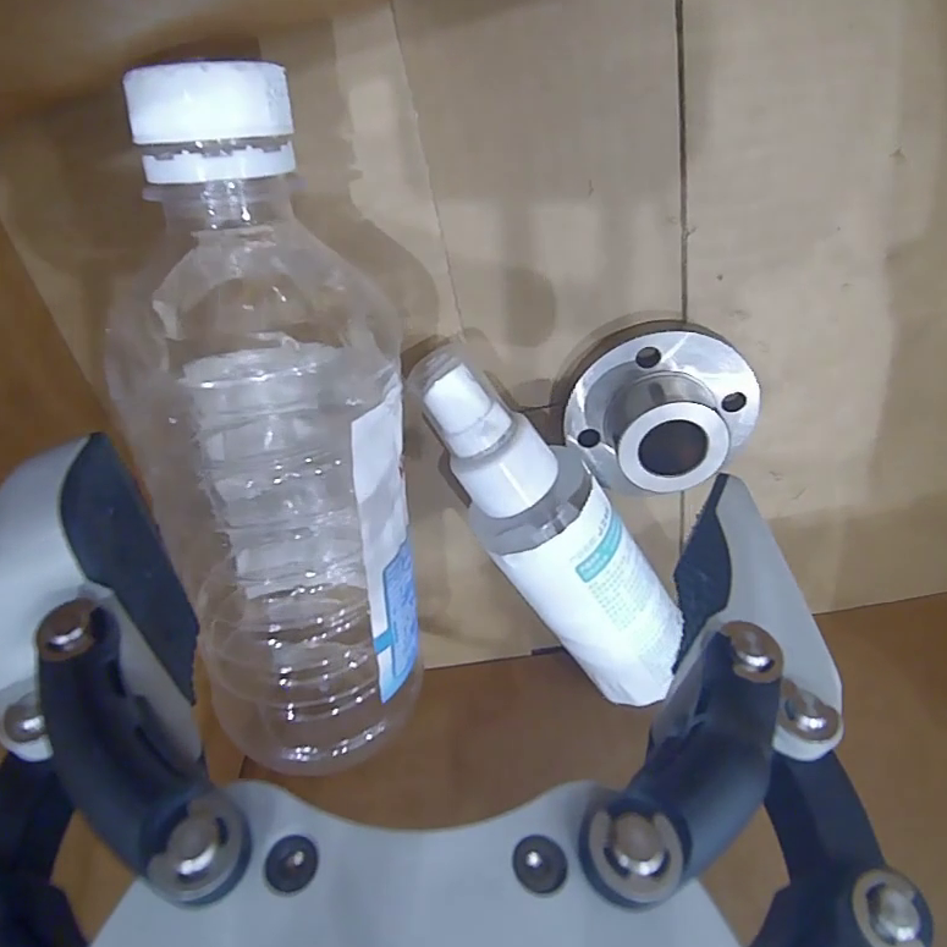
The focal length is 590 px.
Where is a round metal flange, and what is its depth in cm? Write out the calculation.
Location: (659, 385)
Opposite edges: (589, 467), (736, 351)
Size in the image = √((736 − 589)² + (467 − 351)²) = 187 px
True size ≈ 5.1 cm
Depth = focal length × true size / size in the image = 590 × 5.1 / 187 = 16.1 cm
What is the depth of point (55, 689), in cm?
7.4
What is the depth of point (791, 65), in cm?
12.9
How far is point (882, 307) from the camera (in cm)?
15.5
